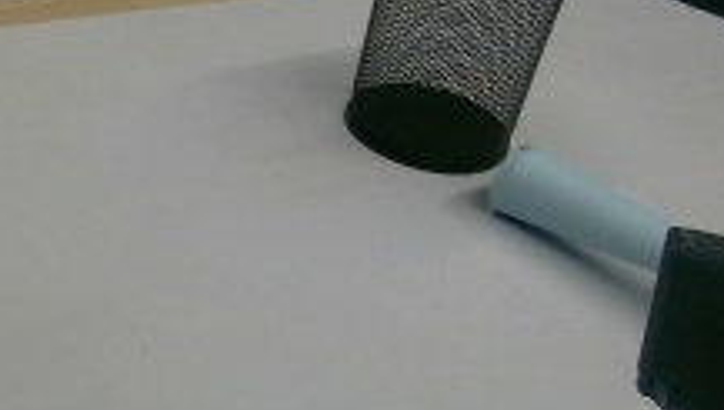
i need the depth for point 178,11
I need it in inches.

17.7 in

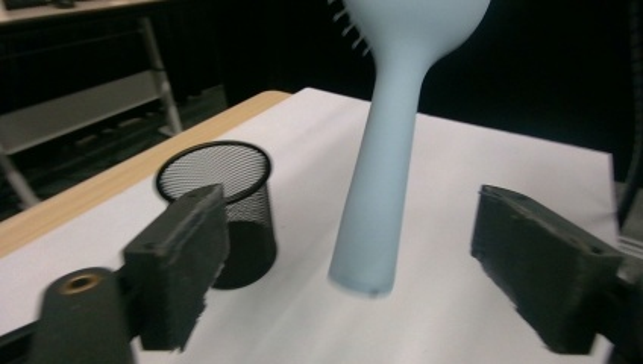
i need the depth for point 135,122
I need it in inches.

78.7 in

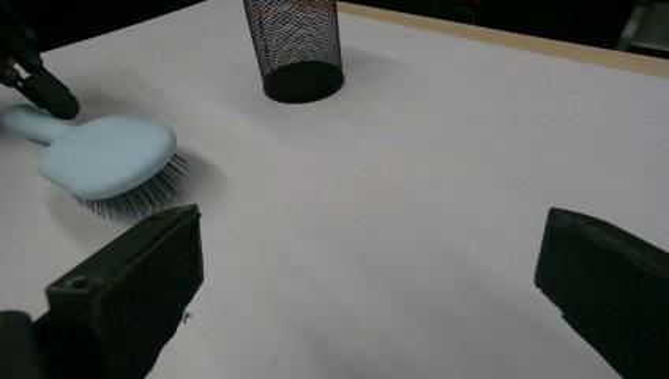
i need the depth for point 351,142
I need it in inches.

10.6 in

